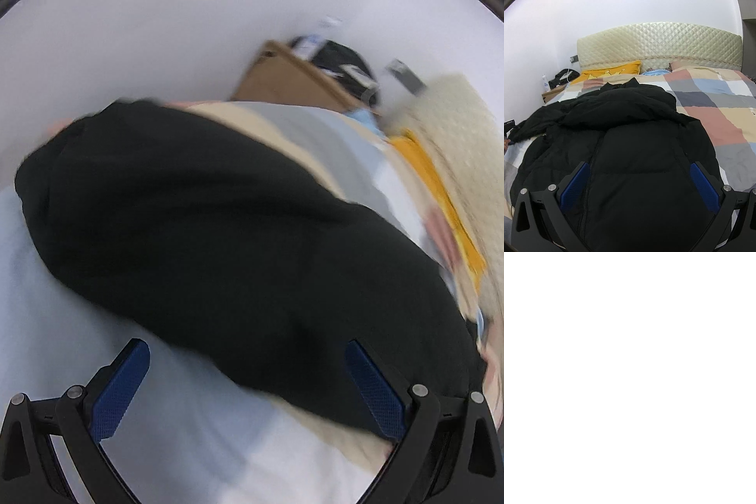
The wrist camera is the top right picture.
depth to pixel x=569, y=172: 0.224 m
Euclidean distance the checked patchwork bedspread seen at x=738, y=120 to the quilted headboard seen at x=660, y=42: 0.896 m
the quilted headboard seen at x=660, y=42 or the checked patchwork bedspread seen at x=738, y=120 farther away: the quilted headboard
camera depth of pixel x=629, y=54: 0.976 m
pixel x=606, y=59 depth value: 1.044 m
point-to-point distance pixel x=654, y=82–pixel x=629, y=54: 0.490 m
